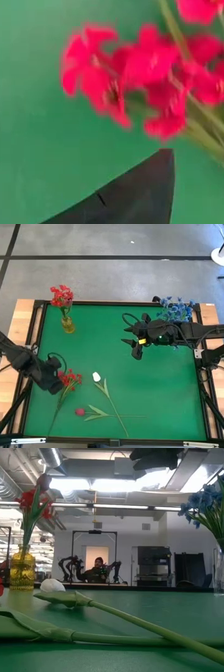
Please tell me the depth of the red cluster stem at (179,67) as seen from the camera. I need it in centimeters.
17.8 centimeters.
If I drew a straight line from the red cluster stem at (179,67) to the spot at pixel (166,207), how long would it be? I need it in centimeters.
9.8 centimeters.
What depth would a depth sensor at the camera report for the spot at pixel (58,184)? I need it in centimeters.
20.8 centimeters.
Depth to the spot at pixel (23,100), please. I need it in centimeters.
19.9 centimeters.
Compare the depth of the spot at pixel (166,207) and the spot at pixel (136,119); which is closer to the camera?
The spot at pixel (166,207).
